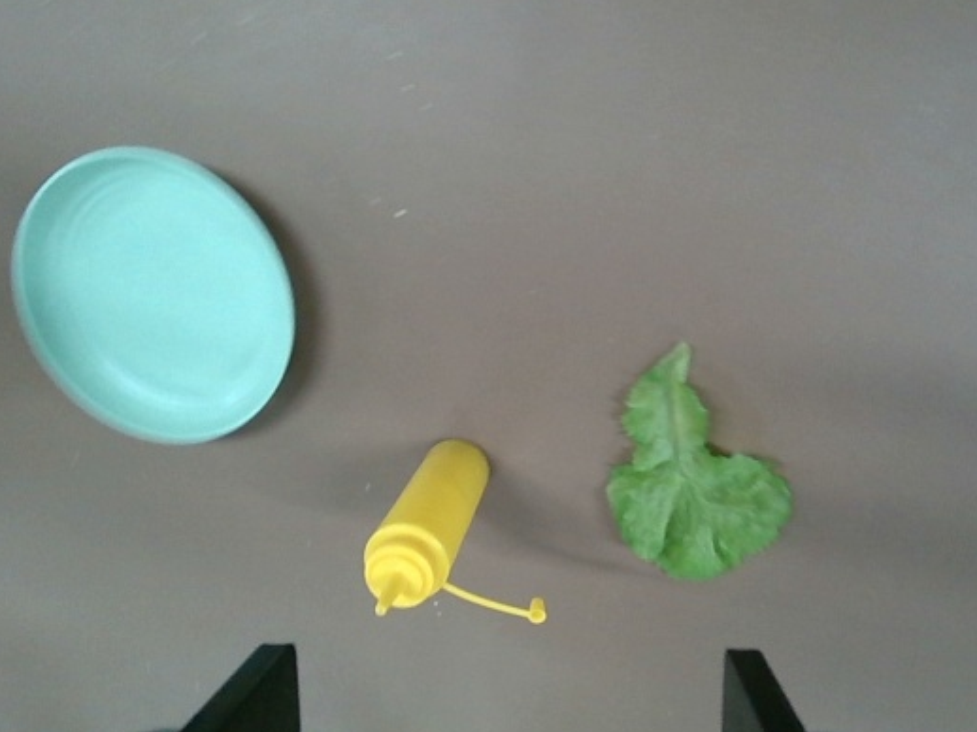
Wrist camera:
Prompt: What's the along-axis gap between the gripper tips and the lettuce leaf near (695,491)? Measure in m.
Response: 0.334 m

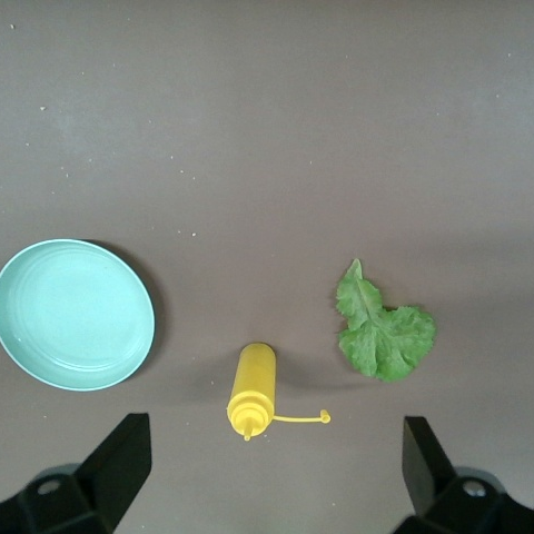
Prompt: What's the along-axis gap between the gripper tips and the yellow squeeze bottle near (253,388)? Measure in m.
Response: 0.279 m

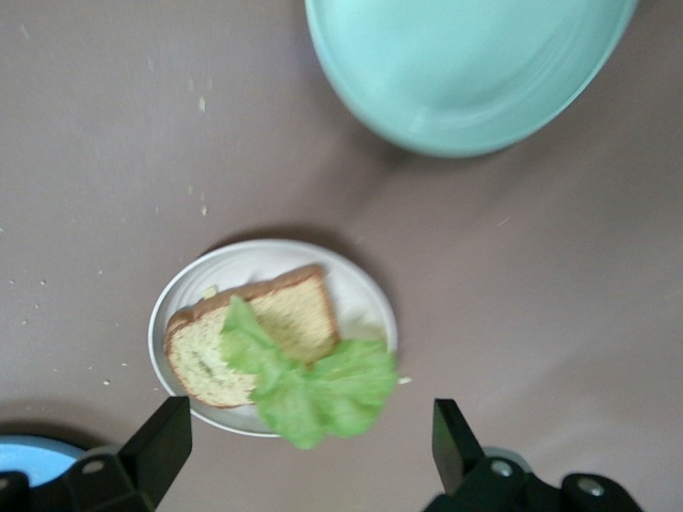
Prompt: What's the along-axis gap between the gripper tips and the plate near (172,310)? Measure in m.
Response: 0.167 m

